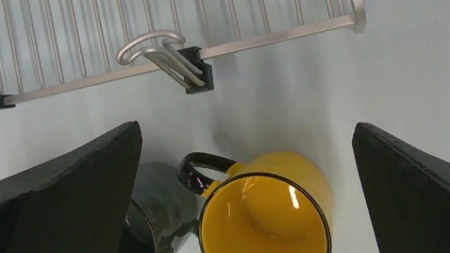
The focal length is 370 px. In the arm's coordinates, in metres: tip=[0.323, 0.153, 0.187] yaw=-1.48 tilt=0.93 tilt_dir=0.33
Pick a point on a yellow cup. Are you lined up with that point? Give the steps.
Yellow cup: pixel (270, 237)
Going straight down, the gripper lands at: (307, 108)
Offset right in the image ≈ -0.030 m
Offset up in the image ≈ -0.108 m
Image right, in the arm's axes = (cos(yaw), sin(yaw)) = (cos(-1.48), sin(-1.48)) = (0.091, -0.996)
Image up, in the arm's axes = (-sin(yaw), cos(yaw)) = (0.996, 0.091)
Move = offset right × image right + offset up × image up = -0.030 × (0.091, -0.996) + (-0.108) × (0.996, 0.091) = (-0.110, 0.020) m
Target = tip + move = (0.323, 0.153) + (-0.110, 0.020) = (0.213, 0.173) m
Length of the move = √((-0.110)² + 0.020²) = 0.112 m
Lined up (within 0.02 m)? 0.112 ≥ 0.02, so no
